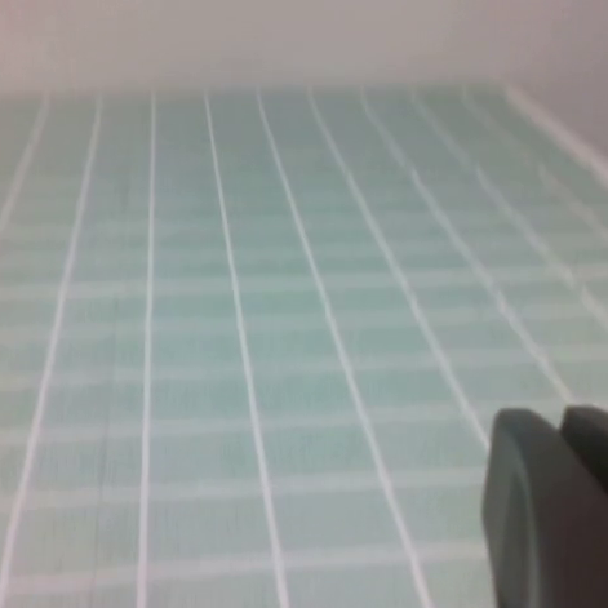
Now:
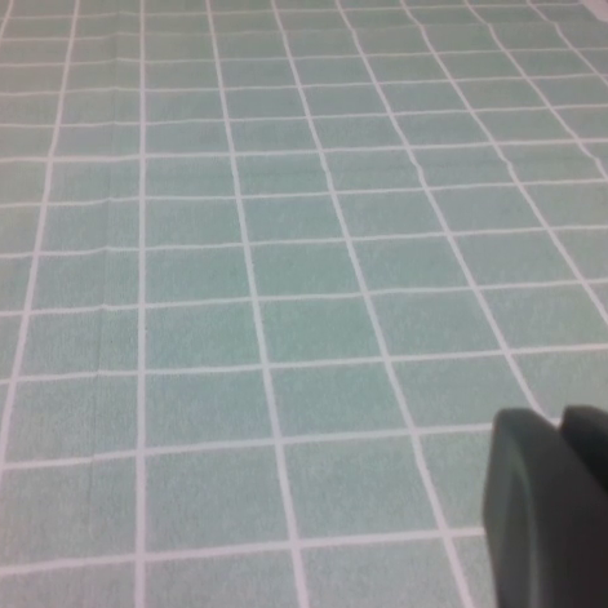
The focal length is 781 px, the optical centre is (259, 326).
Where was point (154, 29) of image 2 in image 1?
[163, 173]
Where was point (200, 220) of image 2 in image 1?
[205, 343]
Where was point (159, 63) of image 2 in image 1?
[167, 202]
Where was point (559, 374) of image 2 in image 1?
hidden
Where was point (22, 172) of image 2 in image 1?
[35, 301]
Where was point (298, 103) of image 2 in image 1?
[298, 237]
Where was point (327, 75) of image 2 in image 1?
[324, 212]
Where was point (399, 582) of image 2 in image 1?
out of view
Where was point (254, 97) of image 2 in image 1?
[256, 231]
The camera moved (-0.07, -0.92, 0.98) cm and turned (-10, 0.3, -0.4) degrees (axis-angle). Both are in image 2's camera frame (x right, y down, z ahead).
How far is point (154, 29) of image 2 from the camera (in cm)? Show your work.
Match in image 1: (163, 173)
Lens distortion: small
Without the rotation = (163, 173) rotated by (10, -0.3, 0.4) degrees = (155, 24)
Disparity in y = 24 - 29 = -5 px, too small to triangulate
Depth by eye: about 61.1 cm
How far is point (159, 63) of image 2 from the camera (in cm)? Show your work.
Match in image 1: (167, 202)
Lens distortion: small
Without the rotation = (167, 202) rotated by (10, -0.3, 0.4) degrees = (160, 56)
Disparity in y = 56 - 63 = -7 px, too small to triangulate
Depth by eye: about 56.4 cm
